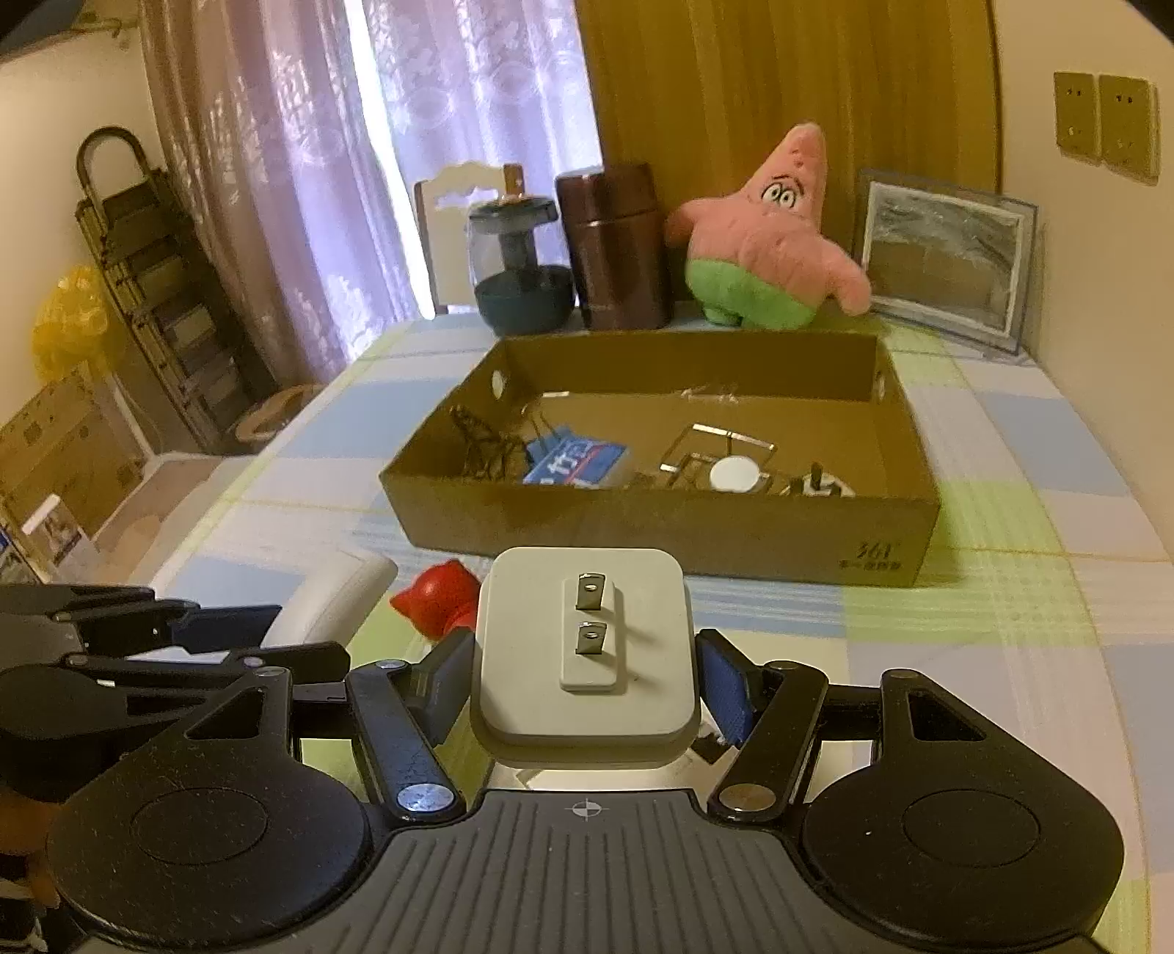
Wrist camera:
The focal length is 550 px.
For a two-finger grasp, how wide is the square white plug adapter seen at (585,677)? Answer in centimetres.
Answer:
4.9cm
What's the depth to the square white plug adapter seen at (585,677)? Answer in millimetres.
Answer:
114mm
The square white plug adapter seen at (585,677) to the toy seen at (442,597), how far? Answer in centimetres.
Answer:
19.3cm
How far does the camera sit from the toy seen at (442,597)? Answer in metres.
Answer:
0.290m
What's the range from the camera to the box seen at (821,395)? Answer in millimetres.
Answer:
435mm
